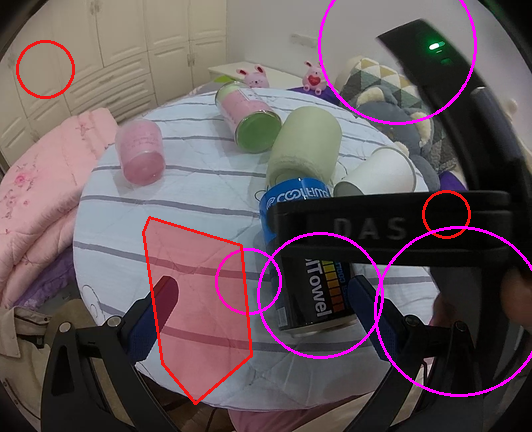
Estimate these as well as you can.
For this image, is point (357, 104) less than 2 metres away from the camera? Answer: yes
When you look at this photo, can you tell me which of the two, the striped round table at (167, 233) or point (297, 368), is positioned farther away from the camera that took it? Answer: the striped round table at (167, 233)
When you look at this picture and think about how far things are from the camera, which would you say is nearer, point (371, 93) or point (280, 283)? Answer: point (280, 283)
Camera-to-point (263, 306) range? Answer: 0.154 metres
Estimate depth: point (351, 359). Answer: 0.125 metres
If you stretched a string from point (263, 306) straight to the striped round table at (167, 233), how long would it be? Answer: 0.115 metres
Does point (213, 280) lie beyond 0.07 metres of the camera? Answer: yes
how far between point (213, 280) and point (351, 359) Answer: 0.135 metres
